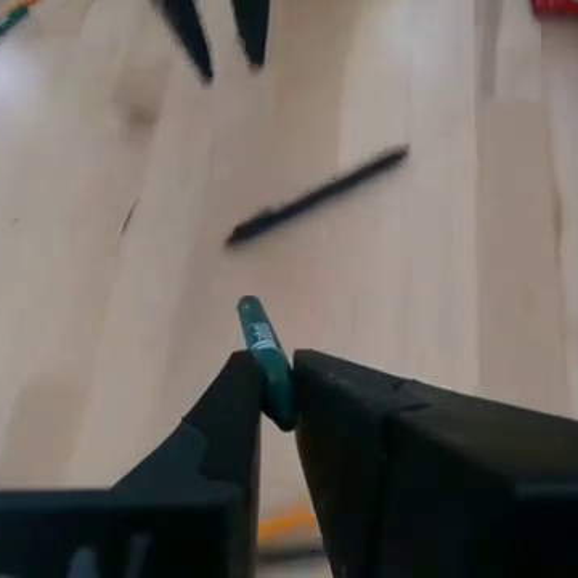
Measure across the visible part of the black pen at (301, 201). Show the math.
Actual size ~ 14.5 cm
Edge pixels: (226, 240), (408, 148)
Size in pixels = sqrt((408 - 226)**2 + (240 - 148)**2) = 204 px
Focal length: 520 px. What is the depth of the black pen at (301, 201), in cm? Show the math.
Depth = focal length * actual size / size in pixels = 520 * 14.5 / 204 = 37.0 cm
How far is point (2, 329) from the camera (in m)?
0.356
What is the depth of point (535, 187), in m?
0.343
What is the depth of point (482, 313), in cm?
31.5
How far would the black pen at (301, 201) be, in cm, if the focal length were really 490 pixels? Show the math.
Depth = focal length * actual size / size in pixels = 490 * 14.5 / 204 = 34.8 cm
